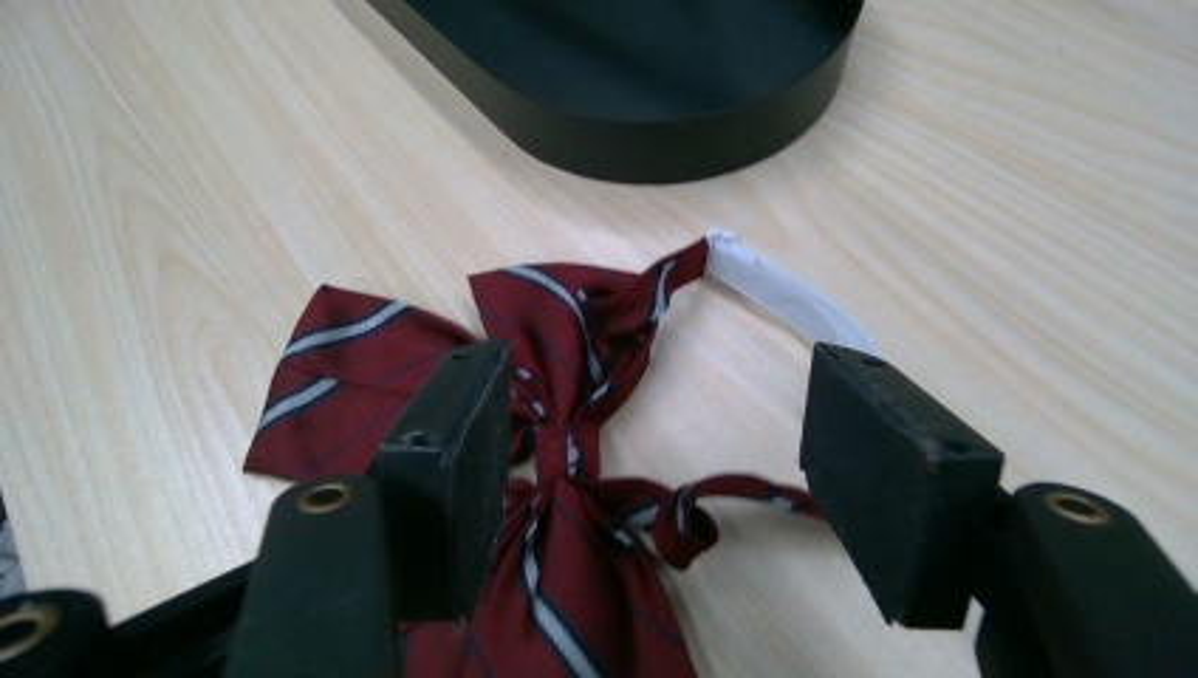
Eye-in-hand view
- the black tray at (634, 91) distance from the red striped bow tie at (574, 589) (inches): 7.4
